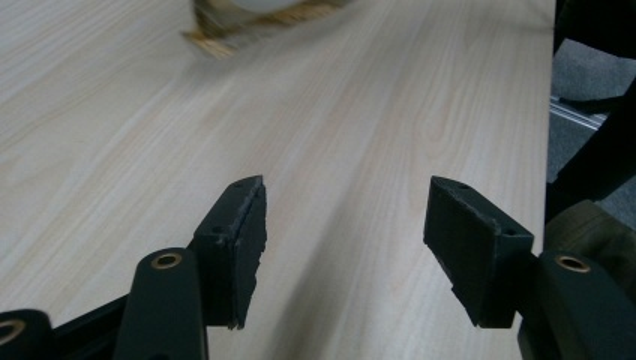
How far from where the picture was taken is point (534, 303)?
0.067 m

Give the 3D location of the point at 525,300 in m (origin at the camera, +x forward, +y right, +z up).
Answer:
(0.071, 0.045, -0.026)

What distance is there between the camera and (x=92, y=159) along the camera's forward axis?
16.4 centimetres

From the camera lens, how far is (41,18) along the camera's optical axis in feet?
0.679

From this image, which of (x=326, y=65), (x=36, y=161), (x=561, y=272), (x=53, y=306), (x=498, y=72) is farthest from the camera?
(x=498, y=72)

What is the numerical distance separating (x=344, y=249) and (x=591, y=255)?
245 mm

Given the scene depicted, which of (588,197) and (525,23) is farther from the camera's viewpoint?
(588,197)

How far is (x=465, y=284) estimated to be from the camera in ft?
0.267

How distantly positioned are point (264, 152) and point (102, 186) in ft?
0.265

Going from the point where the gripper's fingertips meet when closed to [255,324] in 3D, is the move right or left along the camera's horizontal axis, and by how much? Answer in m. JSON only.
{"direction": "left", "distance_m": 0.036}

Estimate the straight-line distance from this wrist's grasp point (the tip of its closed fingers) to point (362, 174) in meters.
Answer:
0.069

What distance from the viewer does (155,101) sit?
186 millimetres

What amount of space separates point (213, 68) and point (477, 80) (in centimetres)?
18.2

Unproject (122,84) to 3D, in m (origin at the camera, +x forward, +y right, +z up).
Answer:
(0.189, -0.115, 0.056)

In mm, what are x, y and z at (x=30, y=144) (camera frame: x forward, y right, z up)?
(163, -145, 18)

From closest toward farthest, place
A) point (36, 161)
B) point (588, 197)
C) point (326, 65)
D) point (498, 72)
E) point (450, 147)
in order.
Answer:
1. point (36, 161)
2. point (450, 147)
3. point (326, 65)
4. point (498, 72)
5. point (588, 197)

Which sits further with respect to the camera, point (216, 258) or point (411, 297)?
point (411, 297)

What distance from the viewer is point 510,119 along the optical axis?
0.710 feet

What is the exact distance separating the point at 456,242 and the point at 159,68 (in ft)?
0.641

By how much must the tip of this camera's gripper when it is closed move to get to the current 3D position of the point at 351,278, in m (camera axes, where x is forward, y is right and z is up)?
(0.038, 0.006, -0.038)

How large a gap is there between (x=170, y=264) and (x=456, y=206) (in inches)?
2.76

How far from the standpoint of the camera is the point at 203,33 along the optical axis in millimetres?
182

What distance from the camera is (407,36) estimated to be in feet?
0.810

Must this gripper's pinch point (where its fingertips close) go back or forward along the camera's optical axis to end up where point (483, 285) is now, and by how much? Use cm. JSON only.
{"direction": "back", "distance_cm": 4.0}

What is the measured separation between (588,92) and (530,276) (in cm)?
148.8

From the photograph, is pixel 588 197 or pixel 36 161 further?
pixel 588 197

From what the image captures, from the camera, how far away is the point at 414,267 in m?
0.157
